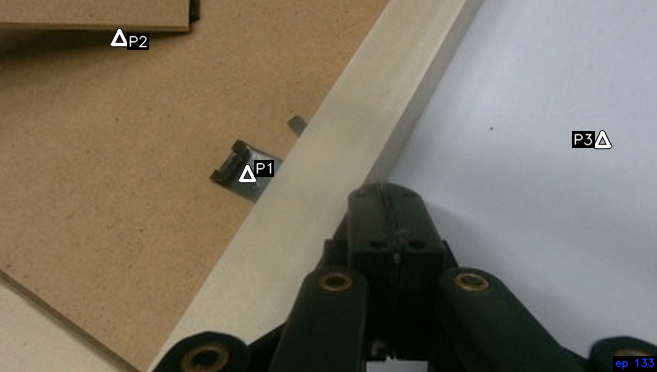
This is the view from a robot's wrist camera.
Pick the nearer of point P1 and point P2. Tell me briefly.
Closer: point P1

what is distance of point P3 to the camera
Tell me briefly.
Close to 11.9 cm.

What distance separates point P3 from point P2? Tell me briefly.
About 20.2 cm, straight-line.

